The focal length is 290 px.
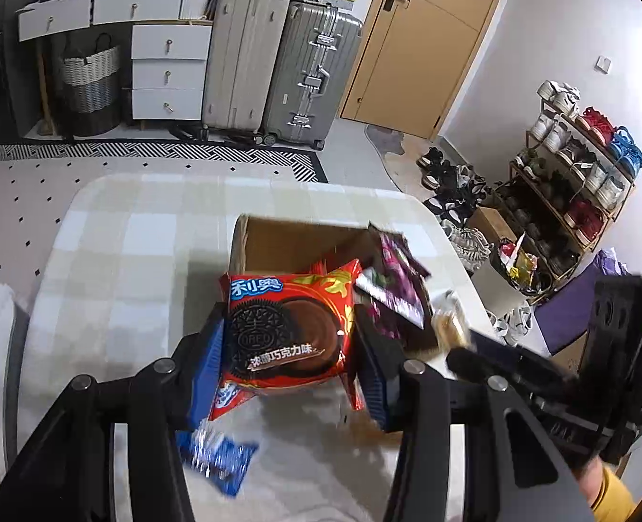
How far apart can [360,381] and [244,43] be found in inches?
59.70

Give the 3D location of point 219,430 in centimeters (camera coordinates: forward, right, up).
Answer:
(27.4, -10.7, -19.3)

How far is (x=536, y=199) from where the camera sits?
1585 millimetres

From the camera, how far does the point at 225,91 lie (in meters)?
1.335

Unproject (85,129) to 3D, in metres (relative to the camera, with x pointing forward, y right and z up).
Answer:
(1.159, -1.368, 0.747)

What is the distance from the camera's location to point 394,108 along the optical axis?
233.8 centimetres

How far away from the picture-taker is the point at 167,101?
129.2 centimetres

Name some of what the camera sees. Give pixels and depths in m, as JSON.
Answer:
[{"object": "red Oreo packet", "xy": [289, 331], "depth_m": 0.103}, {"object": "cardboard box", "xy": [279, 241], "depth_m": 0.364}]

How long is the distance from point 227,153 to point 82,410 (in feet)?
5.429

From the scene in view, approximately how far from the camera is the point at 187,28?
37.44 inches

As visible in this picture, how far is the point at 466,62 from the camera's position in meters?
2.018

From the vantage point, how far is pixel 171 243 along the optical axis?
418 millimetres

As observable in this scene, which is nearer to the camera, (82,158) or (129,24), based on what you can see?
(129,24)

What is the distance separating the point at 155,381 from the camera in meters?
0.065

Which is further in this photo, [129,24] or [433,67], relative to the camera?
[433,67]

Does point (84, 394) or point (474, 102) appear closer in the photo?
point (84, 394)

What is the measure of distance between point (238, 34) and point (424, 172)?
5.527 feet

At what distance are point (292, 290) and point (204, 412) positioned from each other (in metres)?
0.057
